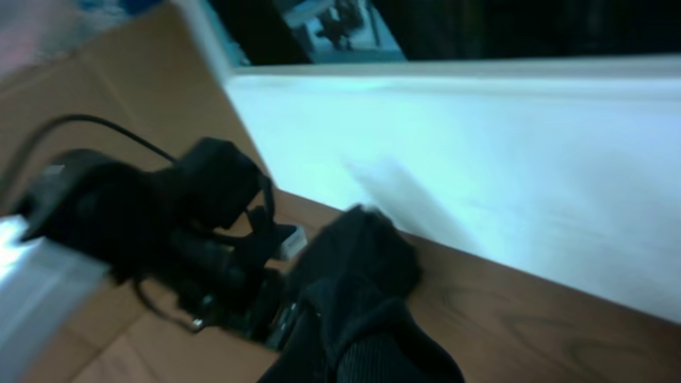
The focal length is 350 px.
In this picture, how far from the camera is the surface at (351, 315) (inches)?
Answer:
3.0
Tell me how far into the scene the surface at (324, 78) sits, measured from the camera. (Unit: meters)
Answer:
0.634
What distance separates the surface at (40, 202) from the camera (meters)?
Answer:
0.214
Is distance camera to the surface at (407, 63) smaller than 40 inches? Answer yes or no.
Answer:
Yes.
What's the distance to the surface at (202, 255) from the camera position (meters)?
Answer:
0.292
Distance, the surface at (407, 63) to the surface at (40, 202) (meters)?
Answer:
0.494
